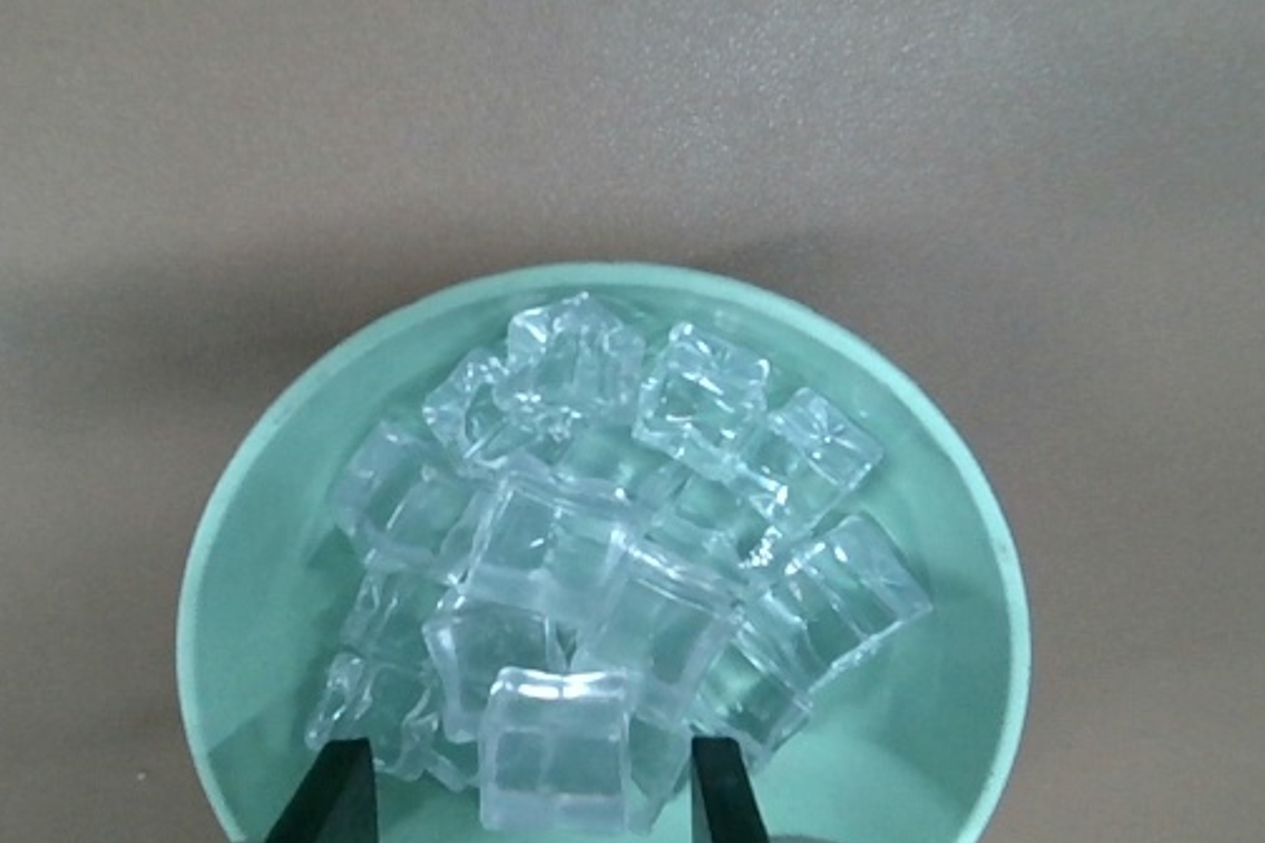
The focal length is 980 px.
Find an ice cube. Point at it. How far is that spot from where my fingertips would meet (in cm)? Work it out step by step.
Where the fingertips would meet: pixel (530, 786), depth ≈ 16.4 cm
Ice cube: pixel (702, 396), depth ≈ 16.3 cm
Ahead = object depth − fingertip depth = 16.3 − 16.4 = -0.1 cm
Right of the fingertips ≈ 2.9 cm
Down from the fingertips ≈ -6.6 cm
Straight-line distance = √(ahead² + right² + down²) = √((-0.1)² + 2.9² + (-6.6)²) = 7.2 cm
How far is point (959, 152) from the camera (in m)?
0.185
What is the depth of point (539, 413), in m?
0.169
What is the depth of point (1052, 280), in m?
0.190
